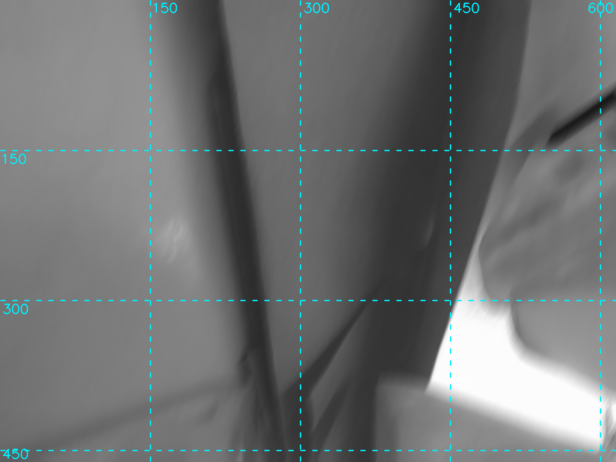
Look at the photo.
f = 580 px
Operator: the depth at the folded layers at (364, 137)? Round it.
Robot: Somewhere near 10cm.
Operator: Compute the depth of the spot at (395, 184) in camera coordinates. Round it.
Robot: 11cm, roughly.
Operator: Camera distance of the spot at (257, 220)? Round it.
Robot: Somewhere near 9cm.
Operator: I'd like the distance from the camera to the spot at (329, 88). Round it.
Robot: Around 9cm.
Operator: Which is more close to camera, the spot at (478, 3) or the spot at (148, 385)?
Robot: The spot at (148, 385) is the nearer one.
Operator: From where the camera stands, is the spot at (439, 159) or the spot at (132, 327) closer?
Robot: It's the spot at (132, 327).
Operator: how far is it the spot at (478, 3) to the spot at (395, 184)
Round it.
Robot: Just about 4cm.
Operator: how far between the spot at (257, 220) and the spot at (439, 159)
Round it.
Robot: Just about 5cm.
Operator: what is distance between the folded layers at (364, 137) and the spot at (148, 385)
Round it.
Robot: Somewhere around 5cm.
